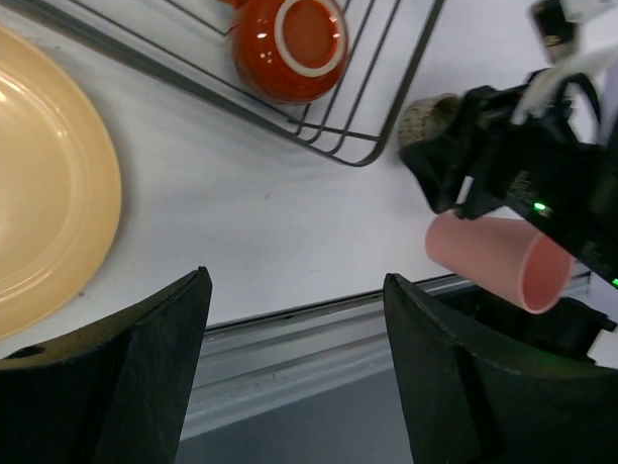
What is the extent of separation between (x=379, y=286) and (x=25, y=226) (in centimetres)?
32.6

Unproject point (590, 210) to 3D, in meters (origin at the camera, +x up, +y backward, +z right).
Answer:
(0.011, -0.203, 0.147)

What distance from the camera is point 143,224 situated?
30.3 centimetres

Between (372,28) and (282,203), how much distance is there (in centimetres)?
18.3

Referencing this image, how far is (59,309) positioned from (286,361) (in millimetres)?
207

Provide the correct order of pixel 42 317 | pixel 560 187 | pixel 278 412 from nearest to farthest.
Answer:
pixel 560 187 → pixel 42 317 → pixel 278 412

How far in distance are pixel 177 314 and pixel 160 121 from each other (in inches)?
8.61

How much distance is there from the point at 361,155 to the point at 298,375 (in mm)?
232

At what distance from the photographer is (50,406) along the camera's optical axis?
0.061m

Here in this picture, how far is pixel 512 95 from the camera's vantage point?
246 millimetres

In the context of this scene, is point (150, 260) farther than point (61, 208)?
Yes

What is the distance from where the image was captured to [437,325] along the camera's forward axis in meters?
0.092

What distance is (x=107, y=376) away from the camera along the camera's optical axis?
7.8 centimetres

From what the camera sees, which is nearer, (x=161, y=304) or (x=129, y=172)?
(x=161, y=304)

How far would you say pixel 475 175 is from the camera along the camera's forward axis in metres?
0.272

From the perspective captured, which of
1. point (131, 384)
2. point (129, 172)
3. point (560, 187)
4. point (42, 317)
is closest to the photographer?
point (131, 384)

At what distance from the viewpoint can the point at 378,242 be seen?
16.66 inches

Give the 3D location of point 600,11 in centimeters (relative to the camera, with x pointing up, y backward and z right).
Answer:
(11.5, -20.3, 15.2)

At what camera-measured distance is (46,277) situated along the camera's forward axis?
0.265 meters

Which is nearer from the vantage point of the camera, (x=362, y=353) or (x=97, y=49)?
(x=97, y=49)

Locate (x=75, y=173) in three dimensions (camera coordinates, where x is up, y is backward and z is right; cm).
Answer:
(4.0, -26.6, -15.8)

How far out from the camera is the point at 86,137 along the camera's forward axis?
0.852ft

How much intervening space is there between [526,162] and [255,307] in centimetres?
24.9
